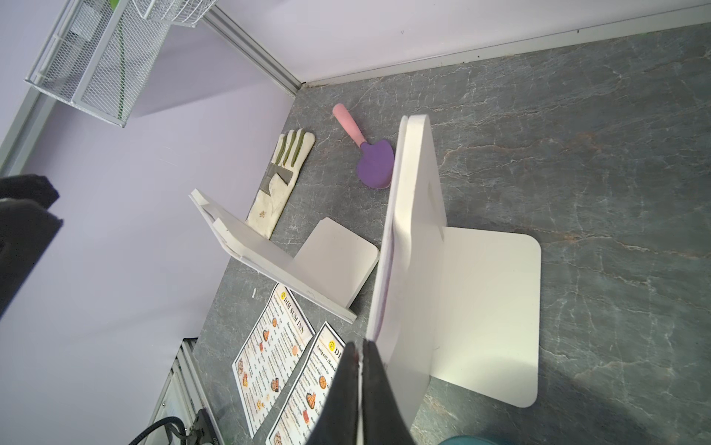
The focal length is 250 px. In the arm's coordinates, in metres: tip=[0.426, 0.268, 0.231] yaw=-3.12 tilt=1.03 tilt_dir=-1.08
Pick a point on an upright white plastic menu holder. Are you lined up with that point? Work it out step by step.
Upright white plastic menu holder: pixel (415, 193)
Where the gripper would land if lowered vertically: (487, 343)
Error right in the image ≈ 0.021 m (as if seen from straight overhead; perspective puts the point's pixel left of the landing spot)
Error up in the image ≈ 0.067 m
Image right, in the arm's axes = (cos(yaw), sin(yaw)) = (cos(-3.12), sin(-3.12)) = (-1.000, -0.022)
Image up, in the arm's axes = (-sin(yaw), cos(yaw)) = (0.022, -1.000)
Move = error right × image right + error up × image up = 0.021 × (-1.000, -0.022) + 0.067 × (0.022, -1.000) = (-0.020, -0.067) m
Target = tip + move = (0.426, 0.268) + (-0.020, -0.067) = (0.406, 0.201) m
Length of the move = √((-0.020)² + (-0.067)²) = 0.070 m
Lined up (within 0.02 m)? 0.070 ≥ 0.02, so no
